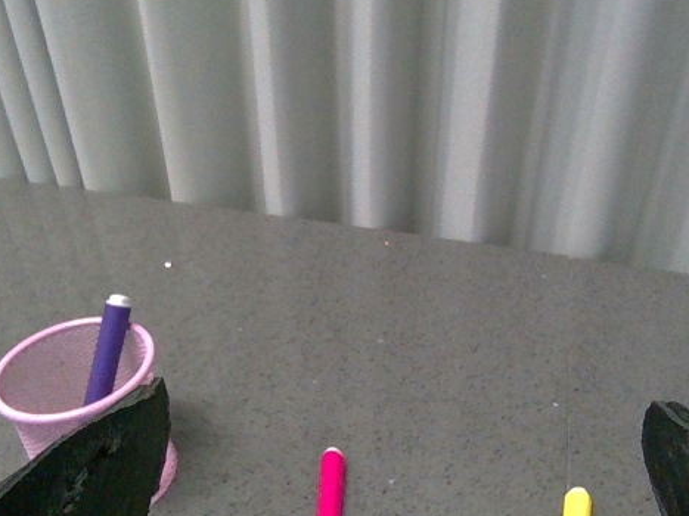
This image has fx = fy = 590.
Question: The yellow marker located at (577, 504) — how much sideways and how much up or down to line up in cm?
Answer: Right by 12.3 centimetres, down by 22.5 centimetres

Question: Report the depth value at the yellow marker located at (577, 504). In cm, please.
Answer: 35.4 centimetres

